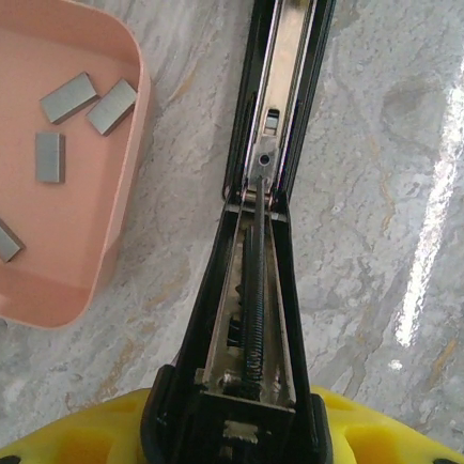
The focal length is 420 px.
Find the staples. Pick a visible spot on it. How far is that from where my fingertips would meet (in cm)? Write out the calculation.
Where the fingertips would meet: at (223, 415), depth: about 9.3 cm
Staples: at (68, 98), depth: about 19.9 cm
Forward = object depth - fingertip depth = 19.9 - 9.3 = 10.6 cm
Right of the fingertips: about -7.2 cm
Down from the fingertips: about -11.1 cm
Total distance = sqrt(forward^2 + right^2 + down^2) = sqrt(10.6^2 + (-7.2)^2 + (-11.1)^2) = 17.0 cm
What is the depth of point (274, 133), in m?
0.171
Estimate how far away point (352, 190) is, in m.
0.199
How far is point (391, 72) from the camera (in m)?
0.189
